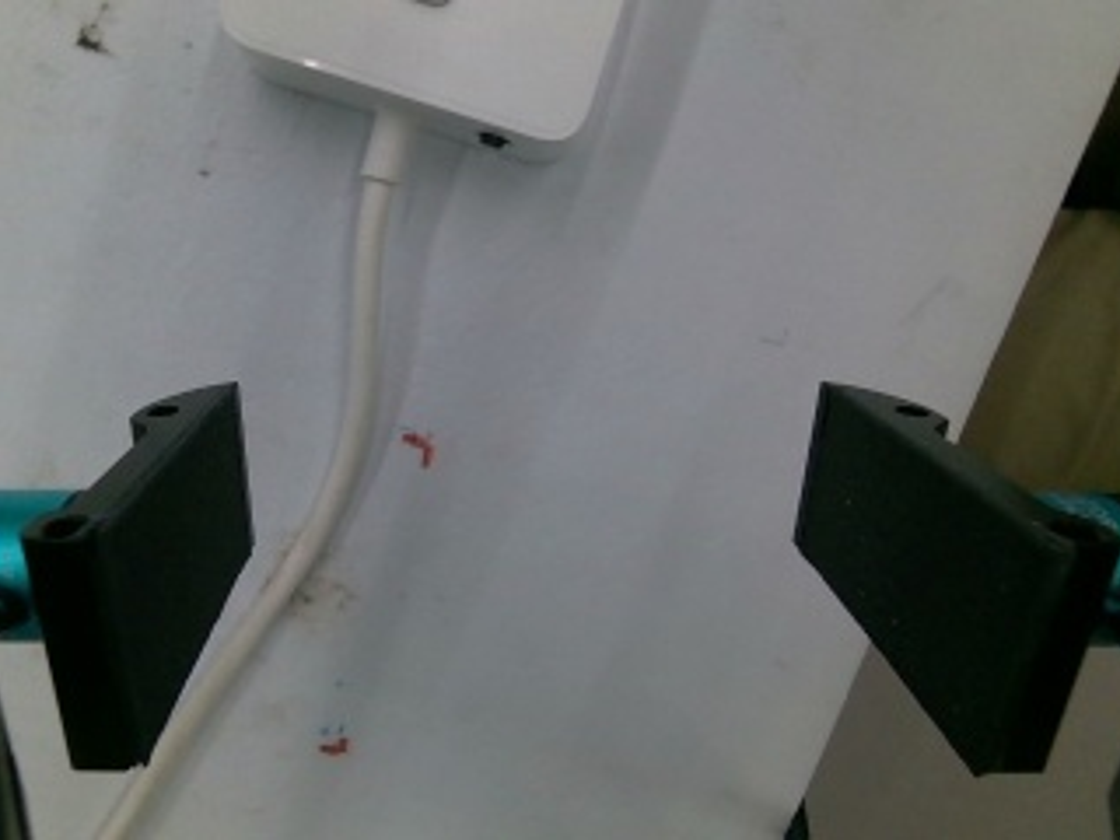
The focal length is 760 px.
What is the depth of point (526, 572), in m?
0.22
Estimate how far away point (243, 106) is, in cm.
19.7
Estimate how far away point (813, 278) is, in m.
0.21
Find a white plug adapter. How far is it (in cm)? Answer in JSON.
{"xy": [488, 64], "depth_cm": 16.8}
